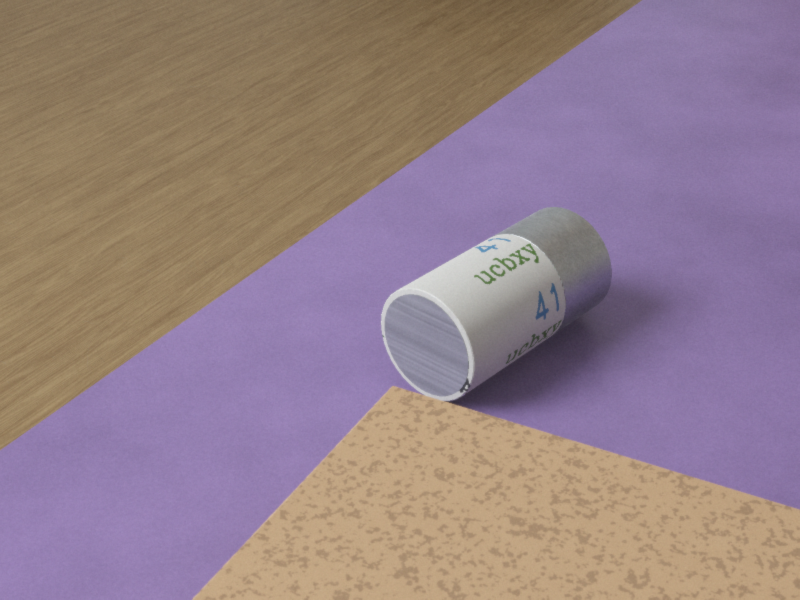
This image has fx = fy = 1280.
the battery @ (495, 302) z distance from camera: 26.6 cm
depth reading for pixel (126, 141): 208.0 cm
depth of pixel (627, 571): 19.6 cm
distance between the battery @ (495, 302) and pixel (593, 195): 10.2 cm
